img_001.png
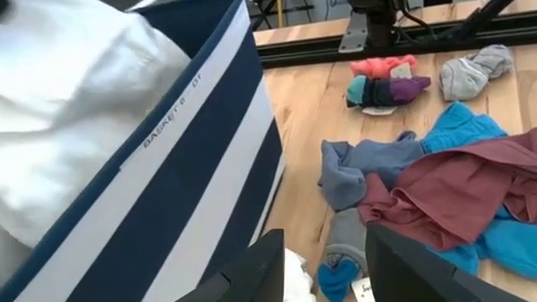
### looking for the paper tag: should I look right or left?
right

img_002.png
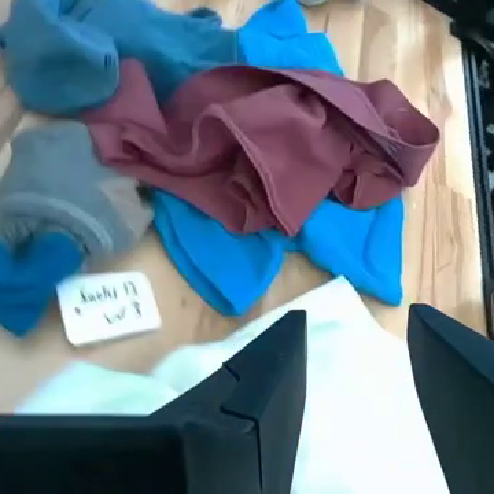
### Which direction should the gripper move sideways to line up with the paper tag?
left

